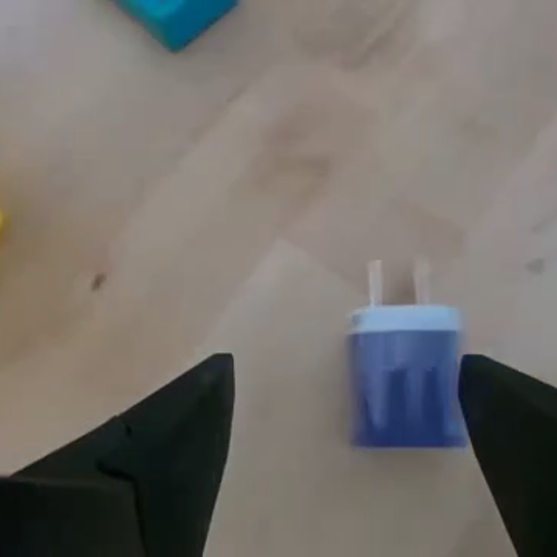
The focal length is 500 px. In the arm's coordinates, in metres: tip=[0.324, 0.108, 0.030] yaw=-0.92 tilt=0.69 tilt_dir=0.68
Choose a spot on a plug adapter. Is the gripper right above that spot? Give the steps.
Plug adapter: pixel (409, 376)
Where the gripper would land: (339, 392)
Gap right in the picture ≈ 0.015 m
Gap up in the picture ≈ 0.000 m
Picture right, in the arm's axes = (cos(yaw), sin(yaw)) = (cos(-0.92), sin(-0.92)) = (0.606, -0.796)
Picture up, in the arm's axes = (-sin(yaw), cos(yaw)) = (0.796, 0.606)
Move = gap right × picture right + gap up × picture up = 0.015 × (0.606, -0.796) + 0.000 × (0.796, 0.606) = (0.009, -0.012) m
Goal = tip + move = (0.324, 0.108) + (0.009, -0.012) = (0.333, 0.096) m
Length of the move = √(0.009² + (-0.012)²) = 0.015 m
Lined up (within 0.02 m)? 0.015 < 0.02, so yes
